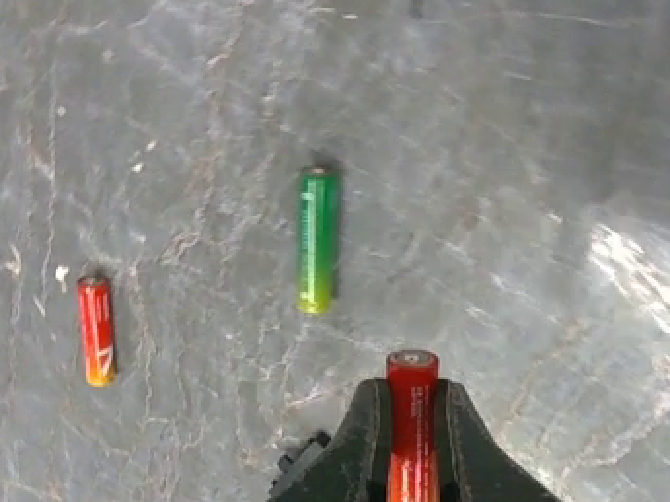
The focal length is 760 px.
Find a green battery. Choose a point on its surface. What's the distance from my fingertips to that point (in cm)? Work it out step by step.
Where the fingertips would meet: at (413, 404), depth ≈ 14.9 cm
Green battery: at (318, 238), depth ≈ 21.6 cm
Forward = object depth − fingertip depth = 21.6 − 14.9 = 6.7 cm
Right of the fingertips ≈ -2.8 cm
Down from the fingertips ≈ -3.9 cm
Total distance = √(forward² + right² + down²) = √(6.7² + (-2.8)² + (-3.9)²) = 8.2 cm
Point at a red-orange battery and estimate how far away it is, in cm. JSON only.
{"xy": [411, 448], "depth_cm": 14.2}
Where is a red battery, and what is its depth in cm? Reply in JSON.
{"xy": [96, 329], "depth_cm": 27.2}
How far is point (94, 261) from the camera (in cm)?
27.0
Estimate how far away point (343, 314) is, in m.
0.23
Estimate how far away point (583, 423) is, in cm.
21.5
